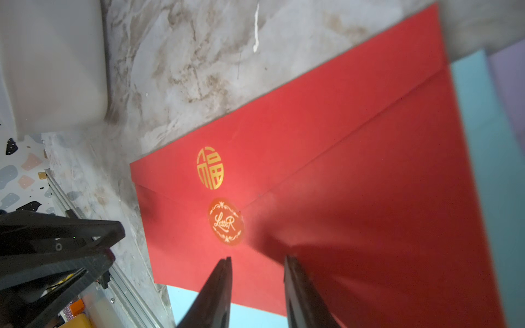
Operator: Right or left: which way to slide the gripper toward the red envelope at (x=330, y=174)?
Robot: From what I can see, right.
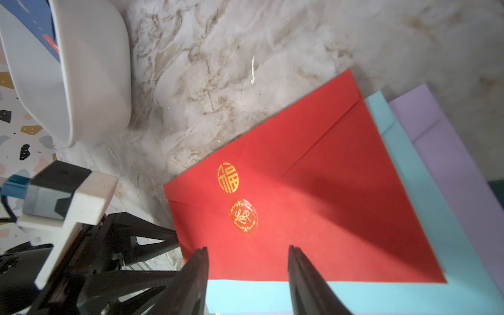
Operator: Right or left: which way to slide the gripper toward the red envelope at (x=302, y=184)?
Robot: From what I can see, right.
